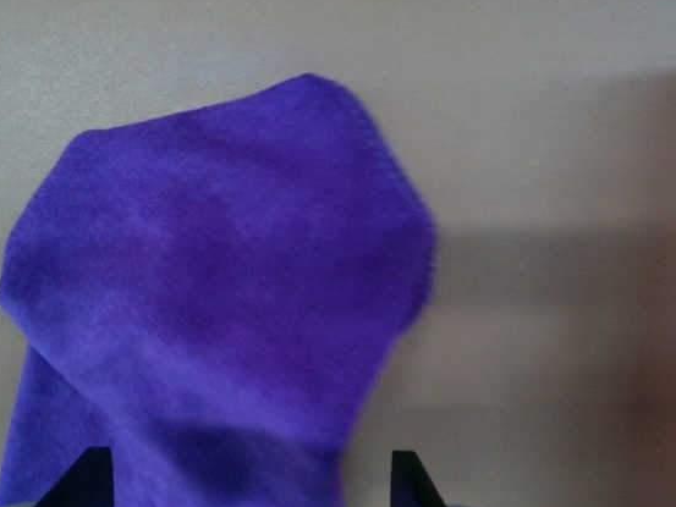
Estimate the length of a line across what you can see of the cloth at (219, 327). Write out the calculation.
Actual span ≈ 13.3 cm
Endpoints: (16, 325), (404, 329)
Span in pixels = √((404 - 16)² + (329 - 325)²) = 388 px
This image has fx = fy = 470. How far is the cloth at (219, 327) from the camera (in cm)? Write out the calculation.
Distance from the camera = focal length · actual span / span in pixels = 470 · 13.3 / 388 = 16.1 cm
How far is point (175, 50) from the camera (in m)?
0.167
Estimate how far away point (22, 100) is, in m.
0.174
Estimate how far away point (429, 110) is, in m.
0.166
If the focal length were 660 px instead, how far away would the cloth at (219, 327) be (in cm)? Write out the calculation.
Distance from the camera = focal length · actual span / span in pixels = 660 · 13.3 / 388 = 22.6 cm
